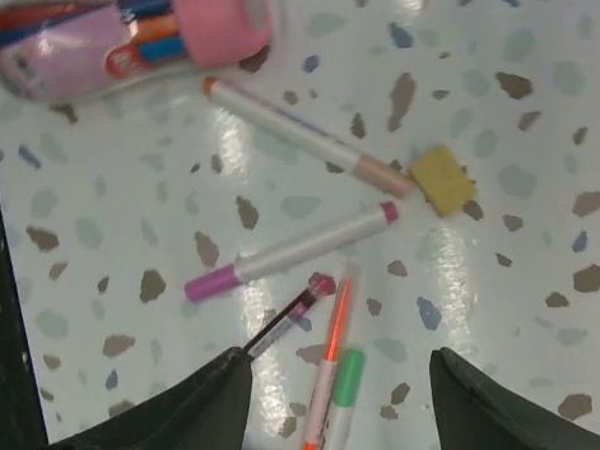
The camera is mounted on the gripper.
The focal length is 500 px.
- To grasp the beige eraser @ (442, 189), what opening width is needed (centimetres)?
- ~2.3 centimetres
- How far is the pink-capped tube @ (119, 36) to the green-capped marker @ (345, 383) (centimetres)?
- ~20.5 centimetres
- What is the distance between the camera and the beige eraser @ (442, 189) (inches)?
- ~10.2 inches
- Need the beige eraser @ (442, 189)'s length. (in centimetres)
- ~3.4 centimetres
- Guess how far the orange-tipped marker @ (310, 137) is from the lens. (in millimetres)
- ~266 millimetres
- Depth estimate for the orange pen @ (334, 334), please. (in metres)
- ~0.275 metres
